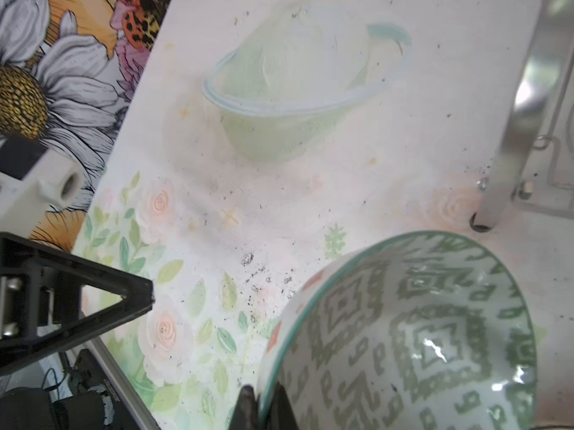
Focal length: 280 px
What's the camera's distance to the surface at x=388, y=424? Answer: 13.2 centimetres
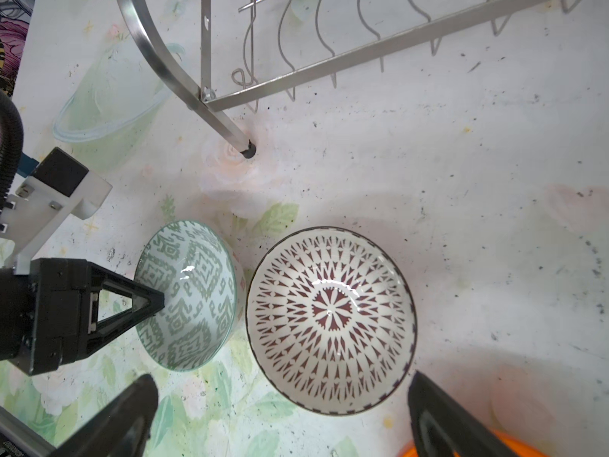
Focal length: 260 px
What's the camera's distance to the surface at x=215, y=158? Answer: 28.8 centimetres
